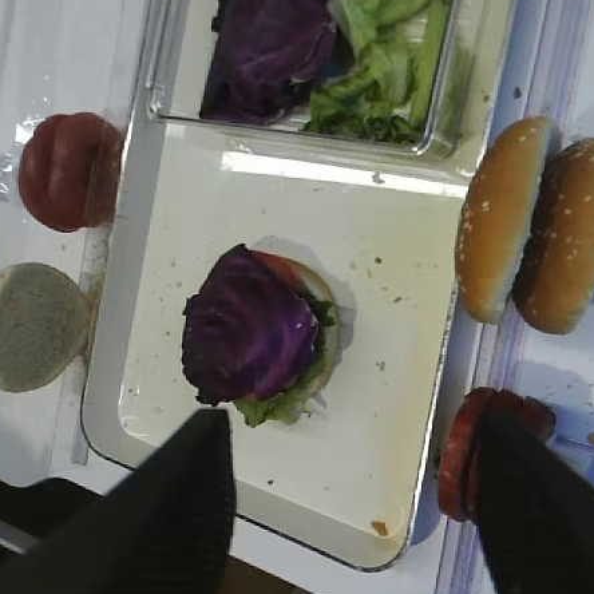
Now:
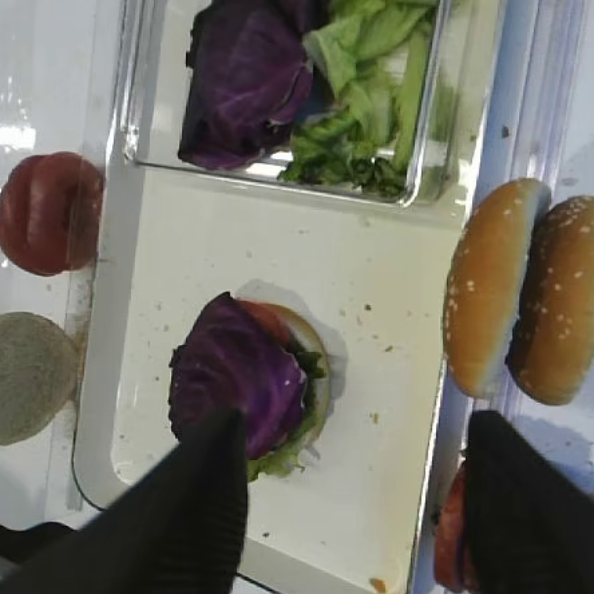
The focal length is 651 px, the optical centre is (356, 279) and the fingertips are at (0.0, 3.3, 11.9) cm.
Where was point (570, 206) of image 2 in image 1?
[580, 143]
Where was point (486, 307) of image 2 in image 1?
[500, 223]
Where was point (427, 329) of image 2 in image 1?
[435, 280]
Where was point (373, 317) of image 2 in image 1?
[383, 270]
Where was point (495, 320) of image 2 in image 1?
[508, 236]
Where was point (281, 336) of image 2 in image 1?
[294, 284]
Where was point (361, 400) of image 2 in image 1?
[369, 349]
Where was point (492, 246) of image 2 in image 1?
[507, 169]
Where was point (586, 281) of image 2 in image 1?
out of view
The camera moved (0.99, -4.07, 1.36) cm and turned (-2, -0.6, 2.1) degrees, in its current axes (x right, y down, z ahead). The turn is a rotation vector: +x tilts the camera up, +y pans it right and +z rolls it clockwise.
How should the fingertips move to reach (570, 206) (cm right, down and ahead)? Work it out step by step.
Match in image 1: (580, 143)
Lens distortion: small
With the camera's turn undone = (580, 143) rotated by (2, 0.6, -2.1) degrees = (584, 110)
Shift in y = 110 - 206 = -96 px
Pixels from centre = 110 - 279 = -169 px
Depth = (focal length * move down - pixels from centre * move ahead) / shift = (651 * (-4.07) - (-169) * 1.36) / (-96) = (-2649.57 - (-229.84)) / (-96) = -2419.73 / (-96) = 25.2 cm
Right of the camera = (x - centre x) * depth / focal length = (570 - 356) * 25.2 / 651 = 8.3 cm
Down from the camera = (y - centre y) * depth / focal length = (206 - 279) * 25.2 / 651 = -2.8 cm
From the fingertips = (right, down, depth) - fingertips = (8.3, -2.8, 25.2) - (0.0, 3.3, 11.9) = (8.3, -6.1, 13.3) cm
If I closed now, would that point be between the fingertips? no
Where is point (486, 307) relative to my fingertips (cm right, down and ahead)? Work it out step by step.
Match in image 1: (500, 223)
Lens distortion: small
With the camera's turn undone = (500, 223) rotated by (2, 0.6, -2.1) degrees = (505, 194)
Shift in y = 194 - 307 = -113 px
Pixels from centre = 194 - 279 = -85 px
Depth = (focal length * move down - pixels from centre * move ahead) / shift = (651 * (-4.07) - (-85) * 1.36) / (-113) = (-2649.57 - (-115.6)) / (-113) = -2533.97 / (-113) = 22.4 cm
Right of the camera = (x - centre x) * depth / focal length = (486 - 356) * 22.4 / 651 = 4.5 cm
Down from the camera = (y - centre y) * depth / focal length = (307 - 279) * 22.4 / 651 = 1.0 cm
From the fingertips = (right, down, depth) - fingertips = (4.5, 1.0, 22.4) - (0.0, 3.3, 11.9) = (4.5, -2.3, 10.5) cm
If I closed now, would that point be between the fingertips? no
